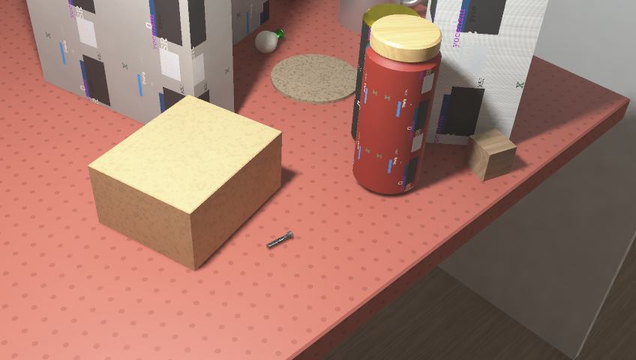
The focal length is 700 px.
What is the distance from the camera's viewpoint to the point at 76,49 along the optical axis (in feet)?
2.250

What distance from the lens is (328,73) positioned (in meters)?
0.781

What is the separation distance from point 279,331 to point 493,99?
1.016 feet

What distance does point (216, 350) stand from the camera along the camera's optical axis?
491 millimetres

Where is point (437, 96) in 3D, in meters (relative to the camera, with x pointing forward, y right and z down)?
(0.660, 0.113, -0.079)

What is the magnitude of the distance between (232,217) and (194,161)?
0.185ft

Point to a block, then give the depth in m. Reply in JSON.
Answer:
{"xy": [489, 154], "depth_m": 0.633}

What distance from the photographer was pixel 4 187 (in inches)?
24.04

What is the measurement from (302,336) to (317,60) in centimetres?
39.0

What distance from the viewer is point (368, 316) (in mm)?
552

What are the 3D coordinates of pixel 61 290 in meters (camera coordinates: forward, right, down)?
(0.525, -0.194, 0.083)

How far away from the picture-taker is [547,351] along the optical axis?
1.408 metres

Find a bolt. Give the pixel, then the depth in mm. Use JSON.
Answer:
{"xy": [280, 239], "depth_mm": 573}

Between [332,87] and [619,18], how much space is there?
0.528 metres

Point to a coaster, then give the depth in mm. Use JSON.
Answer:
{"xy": [314, 79], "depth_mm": 770}

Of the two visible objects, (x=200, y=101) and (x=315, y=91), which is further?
(x=315, y=91)

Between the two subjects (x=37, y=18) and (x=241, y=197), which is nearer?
(x=241, y=197)

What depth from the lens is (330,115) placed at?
72.5cm

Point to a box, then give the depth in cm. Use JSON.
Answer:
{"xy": [187, 179], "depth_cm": 53.6}

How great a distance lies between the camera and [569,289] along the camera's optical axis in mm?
1324

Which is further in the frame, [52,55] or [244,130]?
[52,55]
